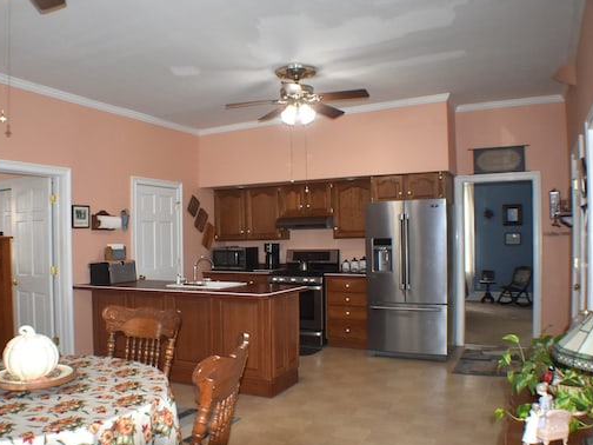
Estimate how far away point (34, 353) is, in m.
1.94
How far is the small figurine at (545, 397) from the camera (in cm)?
182.9
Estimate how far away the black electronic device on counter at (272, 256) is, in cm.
712.9
